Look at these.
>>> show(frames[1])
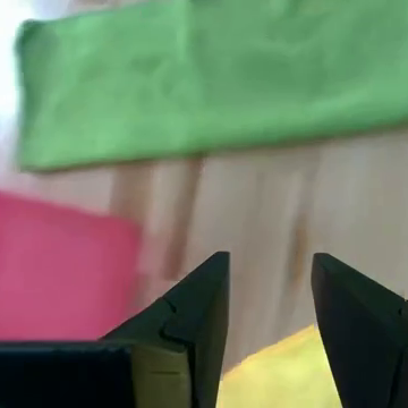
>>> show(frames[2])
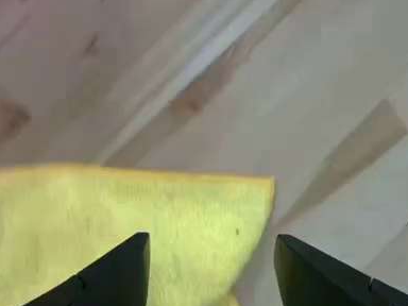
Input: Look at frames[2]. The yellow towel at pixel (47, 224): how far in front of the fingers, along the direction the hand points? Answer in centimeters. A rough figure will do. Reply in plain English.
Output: About 7 cm along the axis.
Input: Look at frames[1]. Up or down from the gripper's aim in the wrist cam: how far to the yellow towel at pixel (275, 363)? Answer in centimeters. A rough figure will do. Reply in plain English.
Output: About 17 cm down.
